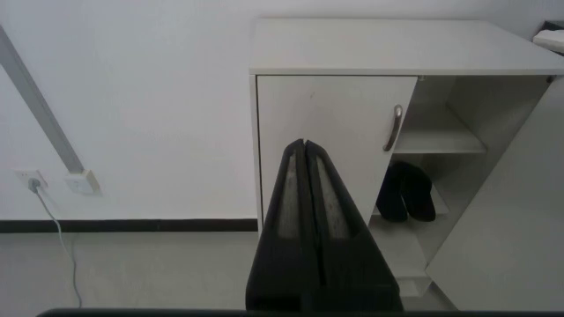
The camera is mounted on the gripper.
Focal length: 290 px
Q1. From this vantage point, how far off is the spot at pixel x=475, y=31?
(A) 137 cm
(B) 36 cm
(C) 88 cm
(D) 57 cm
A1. (D) 57 cm

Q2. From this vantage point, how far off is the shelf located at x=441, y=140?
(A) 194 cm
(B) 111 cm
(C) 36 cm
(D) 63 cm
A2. (D) 63 cm

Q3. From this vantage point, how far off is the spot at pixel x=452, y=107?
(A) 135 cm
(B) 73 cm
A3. (B) 73 cm

